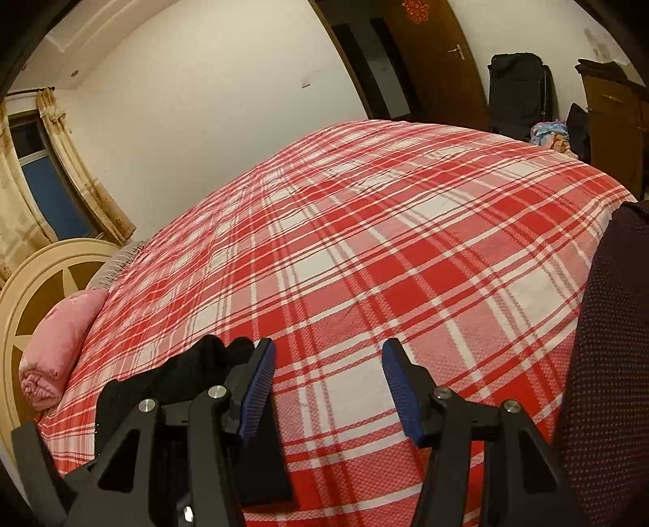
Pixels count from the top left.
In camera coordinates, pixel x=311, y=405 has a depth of 6.9 in.
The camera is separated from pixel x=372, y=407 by 6.2 in.
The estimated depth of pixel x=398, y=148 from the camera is 20.3 in.
